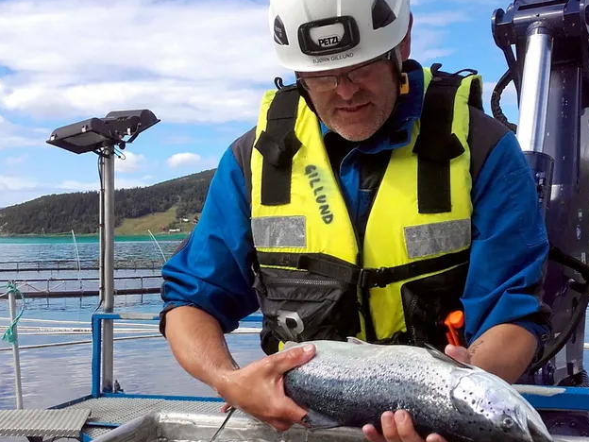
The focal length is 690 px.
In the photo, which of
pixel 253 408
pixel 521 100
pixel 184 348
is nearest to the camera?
pixel 253 408

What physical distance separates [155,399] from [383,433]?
5.15 metres

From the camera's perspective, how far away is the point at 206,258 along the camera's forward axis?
2.48 meters

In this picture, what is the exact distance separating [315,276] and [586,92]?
4.06 meters

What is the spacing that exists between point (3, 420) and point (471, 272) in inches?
153

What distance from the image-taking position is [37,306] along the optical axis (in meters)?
32.4

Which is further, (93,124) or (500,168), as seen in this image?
(93,124)

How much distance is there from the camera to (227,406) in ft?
6.96

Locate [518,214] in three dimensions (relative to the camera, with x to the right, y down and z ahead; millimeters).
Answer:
(722, -20, 2197)

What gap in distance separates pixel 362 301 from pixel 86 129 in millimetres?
5053

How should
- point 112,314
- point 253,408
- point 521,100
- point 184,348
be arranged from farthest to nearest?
point 112,314 > point 521,100 > point 184,348 > point 253,408

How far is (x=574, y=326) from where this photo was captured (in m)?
3.24

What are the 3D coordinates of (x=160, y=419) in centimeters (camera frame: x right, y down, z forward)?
(-40, 60, 207)

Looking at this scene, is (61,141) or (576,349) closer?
(576,349)

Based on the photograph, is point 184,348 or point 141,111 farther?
point 141,111

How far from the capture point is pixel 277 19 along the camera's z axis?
2.41 metres

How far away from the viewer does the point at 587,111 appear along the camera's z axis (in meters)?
5.49

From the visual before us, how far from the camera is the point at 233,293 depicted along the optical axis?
2549 millimetres

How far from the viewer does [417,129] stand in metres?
2.37

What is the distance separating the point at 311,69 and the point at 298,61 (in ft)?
0.23

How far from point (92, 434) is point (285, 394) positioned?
3623mm

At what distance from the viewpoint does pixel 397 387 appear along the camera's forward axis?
1.73m

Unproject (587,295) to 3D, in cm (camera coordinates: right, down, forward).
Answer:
(137, 35, 318)
